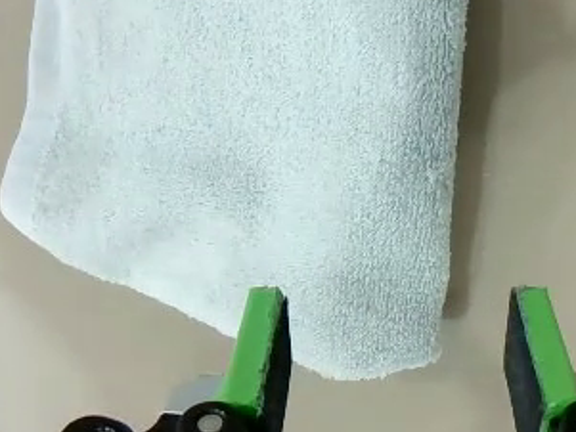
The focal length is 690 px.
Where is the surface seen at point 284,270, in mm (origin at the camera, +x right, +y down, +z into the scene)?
(-1, 18, 235)

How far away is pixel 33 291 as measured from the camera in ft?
1.288

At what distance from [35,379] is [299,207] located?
30.8 cm

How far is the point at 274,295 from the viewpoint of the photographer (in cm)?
13.9

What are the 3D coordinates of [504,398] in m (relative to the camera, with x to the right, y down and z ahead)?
(0.075, 0.067, 0.234)

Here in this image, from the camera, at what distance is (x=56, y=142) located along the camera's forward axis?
0.289m

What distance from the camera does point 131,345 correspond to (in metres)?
0.353

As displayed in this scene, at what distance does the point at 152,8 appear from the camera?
24.4cm

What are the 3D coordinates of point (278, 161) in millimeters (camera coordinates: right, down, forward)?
(-3, -18, 225)

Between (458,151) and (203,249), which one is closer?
(458,151)

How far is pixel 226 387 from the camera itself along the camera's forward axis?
4.64 inches

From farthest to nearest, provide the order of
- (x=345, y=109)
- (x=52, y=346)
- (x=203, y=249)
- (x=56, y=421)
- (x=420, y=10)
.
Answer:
(x=56, y=421) > (x=52, y=346) > (x=203, y=249) > (x=345, y=109) > (x=420, y=10)

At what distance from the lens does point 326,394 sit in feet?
0.934

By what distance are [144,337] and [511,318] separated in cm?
24.1

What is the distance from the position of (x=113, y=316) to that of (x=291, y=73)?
19.4 cm

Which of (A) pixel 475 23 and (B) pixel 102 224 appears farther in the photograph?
(B) pixel 102 224

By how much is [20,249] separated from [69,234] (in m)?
0.110

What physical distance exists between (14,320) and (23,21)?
0.686 ft

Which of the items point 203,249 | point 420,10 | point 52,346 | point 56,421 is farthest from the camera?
point 56,421

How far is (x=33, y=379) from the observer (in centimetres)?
44.9

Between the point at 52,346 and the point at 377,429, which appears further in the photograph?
the point at 52,346

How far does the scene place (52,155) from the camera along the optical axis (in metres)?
0.290
